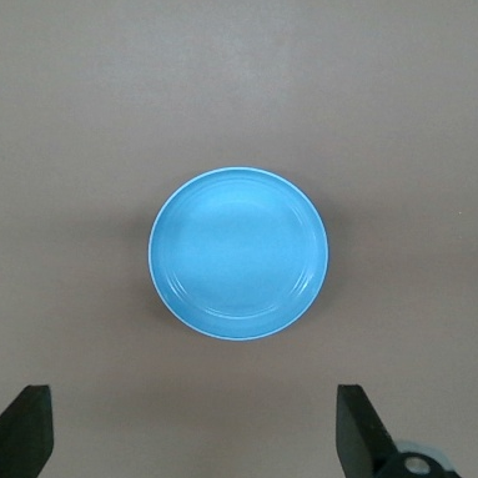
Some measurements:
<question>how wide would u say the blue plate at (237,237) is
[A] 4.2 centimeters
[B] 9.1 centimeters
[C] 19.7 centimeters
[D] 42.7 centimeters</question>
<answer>C</answer>
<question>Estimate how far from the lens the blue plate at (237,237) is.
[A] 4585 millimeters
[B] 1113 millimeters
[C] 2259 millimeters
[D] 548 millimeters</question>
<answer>D</answer>
